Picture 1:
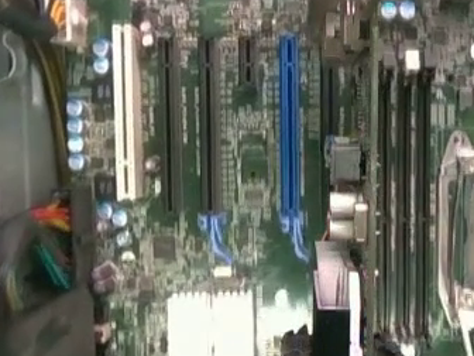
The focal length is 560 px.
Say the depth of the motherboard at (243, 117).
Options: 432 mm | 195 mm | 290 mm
290 mm

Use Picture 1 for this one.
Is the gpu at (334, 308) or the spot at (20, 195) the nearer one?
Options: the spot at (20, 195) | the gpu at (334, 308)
the gpu at (334, 308)

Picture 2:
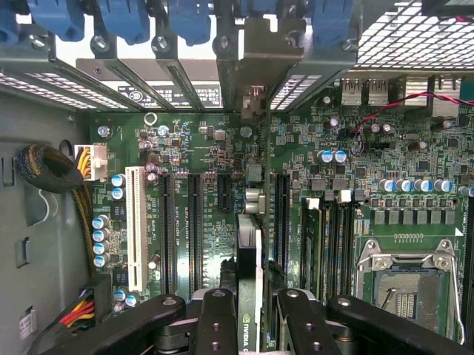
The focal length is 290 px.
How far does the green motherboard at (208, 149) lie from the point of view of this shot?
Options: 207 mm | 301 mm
207 mm

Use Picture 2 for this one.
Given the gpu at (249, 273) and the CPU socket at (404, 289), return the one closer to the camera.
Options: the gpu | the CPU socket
the gpu

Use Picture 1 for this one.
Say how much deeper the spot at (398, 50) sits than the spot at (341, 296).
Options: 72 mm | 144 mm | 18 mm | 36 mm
144 mm

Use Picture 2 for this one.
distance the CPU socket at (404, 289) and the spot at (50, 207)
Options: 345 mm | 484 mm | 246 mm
246 mm

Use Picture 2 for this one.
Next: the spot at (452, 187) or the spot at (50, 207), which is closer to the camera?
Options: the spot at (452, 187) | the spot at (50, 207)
the spot at (50, 207)

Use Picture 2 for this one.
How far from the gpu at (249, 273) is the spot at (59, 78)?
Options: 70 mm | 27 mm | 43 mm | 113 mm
113 mm

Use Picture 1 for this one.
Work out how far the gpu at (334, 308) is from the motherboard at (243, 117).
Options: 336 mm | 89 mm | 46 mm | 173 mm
173 mm

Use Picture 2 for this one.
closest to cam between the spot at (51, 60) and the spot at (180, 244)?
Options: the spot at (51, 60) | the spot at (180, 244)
the spot at (51, 60)

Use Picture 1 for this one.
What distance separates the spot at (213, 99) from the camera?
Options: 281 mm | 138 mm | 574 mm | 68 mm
281 mm

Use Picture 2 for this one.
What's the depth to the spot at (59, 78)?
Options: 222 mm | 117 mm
117 mm

